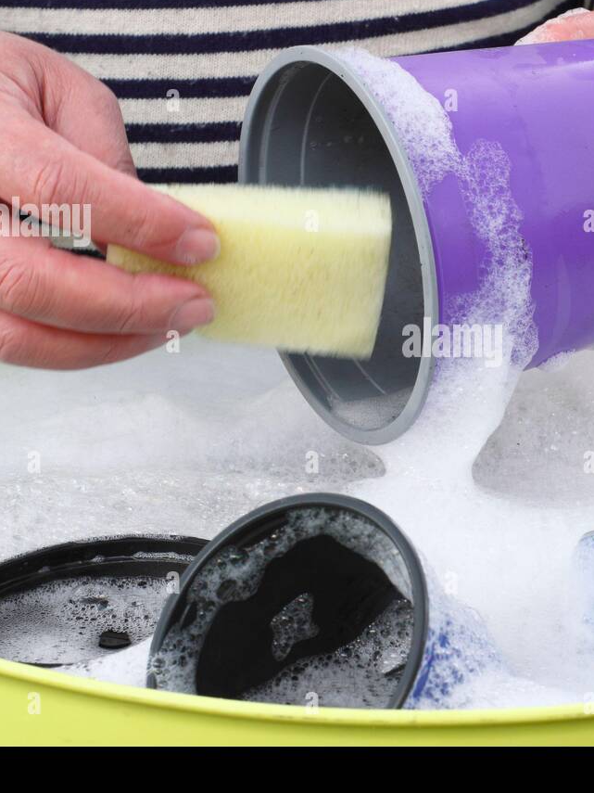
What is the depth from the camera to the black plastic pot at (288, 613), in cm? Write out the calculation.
Edges: (154, 633), (428, 633)
Actual size parallel to the image plane ≈ 13.7 cm
Size in the image = 428 - 154 = 274 px
Focal length ≈ 1230 px
Distance = focal length × actual size / size in the image = 1230 × 13.7 / 274 = 61.5 cm
